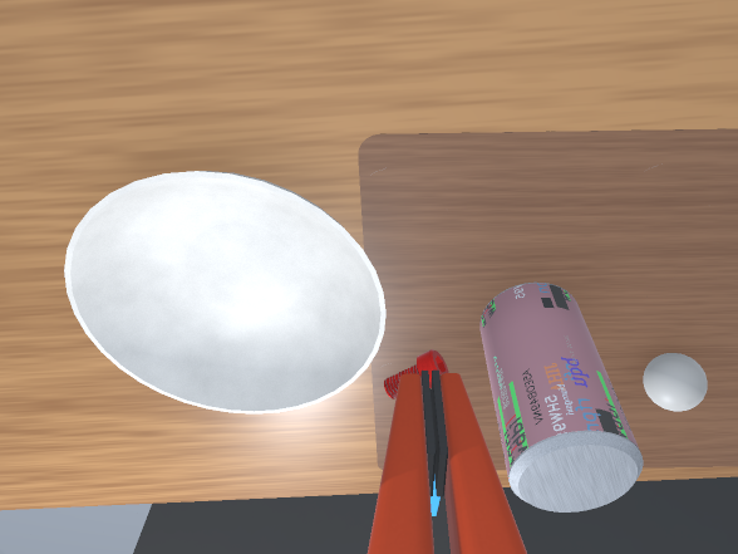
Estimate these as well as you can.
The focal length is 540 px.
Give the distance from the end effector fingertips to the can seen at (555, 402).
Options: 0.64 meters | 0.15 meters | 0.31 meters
0.15 meters
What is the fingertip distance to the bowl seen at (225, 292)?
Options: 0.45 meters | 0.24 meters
0.24 meters
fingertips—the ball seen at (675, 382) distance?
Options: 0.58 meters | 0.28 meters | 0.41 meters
0.28 meters
